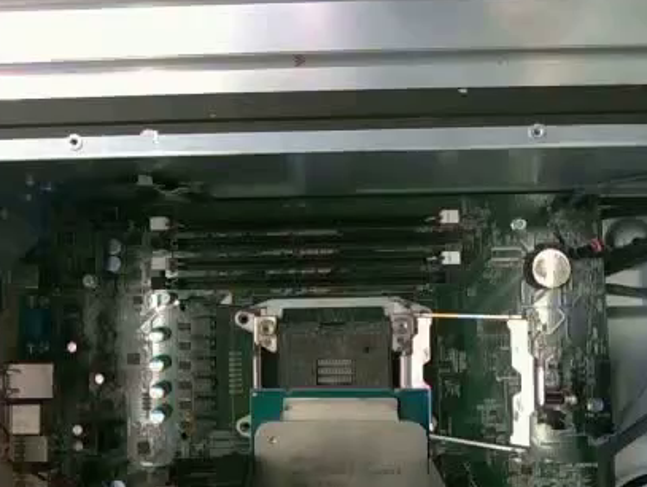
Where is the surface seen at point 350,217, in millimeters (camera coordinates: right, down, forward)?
(14, -14, 334)

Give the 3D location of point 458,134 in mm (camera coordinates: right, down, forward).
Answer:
(40, -32, 188)

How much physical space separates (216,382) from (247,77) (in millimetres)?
174

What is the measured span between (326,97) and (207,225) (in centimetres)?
16.1

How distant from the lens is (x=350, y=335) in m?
0.33

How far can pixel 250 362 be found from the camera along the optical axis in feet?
1.08

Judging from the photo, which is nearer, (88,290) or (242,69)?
(88,290)

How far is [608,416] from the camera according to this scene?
328 mm

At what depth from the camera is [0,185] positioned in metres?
0.25

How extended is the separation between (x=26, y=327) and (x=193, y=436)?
103 mm

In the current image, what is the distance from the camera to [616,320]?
34.9 centimetres

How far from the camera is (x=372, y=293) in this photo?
333 millimetres

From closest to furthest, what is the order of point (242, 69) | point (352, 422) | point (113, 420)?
point (352, 422), point (113, 420), point (242, 69)

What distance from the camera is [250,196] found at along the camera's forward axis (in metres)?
0.34

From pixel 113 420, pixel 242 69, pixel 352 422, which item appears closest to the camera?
pixel 352 422

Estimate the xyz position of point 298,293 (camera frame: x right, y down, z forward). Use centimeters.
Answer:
(-1.3, 2.6, 33.2)

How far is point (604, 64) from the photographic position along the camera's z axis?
1.207 feet

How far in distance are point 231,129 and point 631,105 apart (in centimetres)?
11.9

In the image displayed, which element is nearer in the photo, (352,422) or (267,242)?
(352,422)

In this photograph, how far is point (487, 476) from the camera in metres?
0.33

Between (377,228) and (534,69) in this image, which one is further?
(534,69)

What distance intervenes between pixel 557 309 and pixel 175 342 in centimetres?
20.1

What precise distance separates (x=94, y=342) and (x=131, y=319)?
2.3cm
